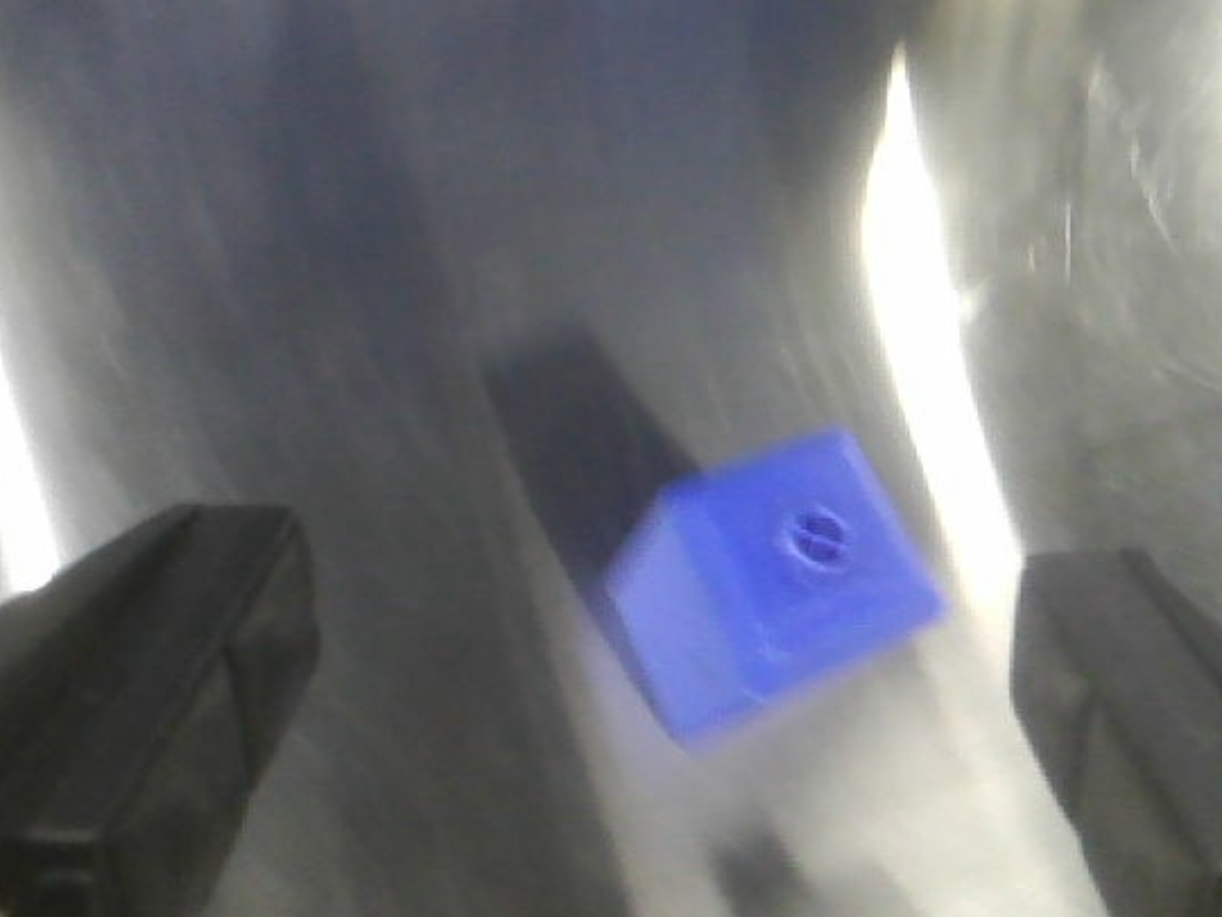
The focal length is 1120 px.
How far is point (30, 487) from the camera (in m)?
0.255
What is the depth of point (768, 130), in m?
0.357
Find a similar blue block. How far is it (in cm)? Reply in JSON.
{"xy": [770, 569], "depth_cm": 21.3}
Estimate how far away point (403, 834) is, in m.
0.236
